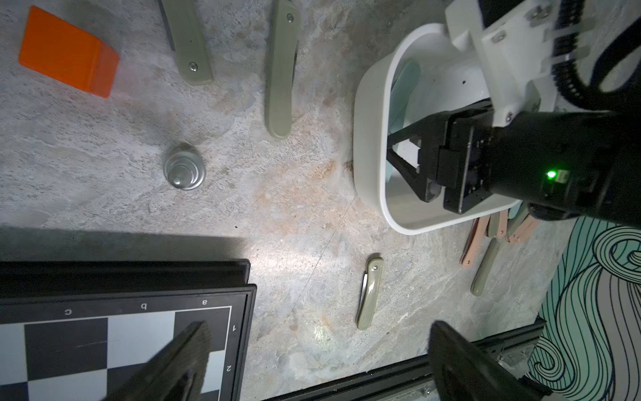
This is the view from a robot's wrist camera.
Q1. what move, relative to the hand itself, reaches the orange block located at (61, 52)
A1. The move that takes the tool tip to the orange block located at (61, 52), in its own frame, is 14cm left, 10cm up and 8cm forward.

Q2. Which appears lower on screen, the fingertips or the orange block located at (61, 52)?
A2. In the image, the fingertips appear lower than the orange block located at (61, 52).

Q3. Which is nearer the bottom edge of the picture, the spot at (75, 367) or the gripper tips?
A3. The spot at (75, 367) is nearer the bottom of the picture than the gripper tips.

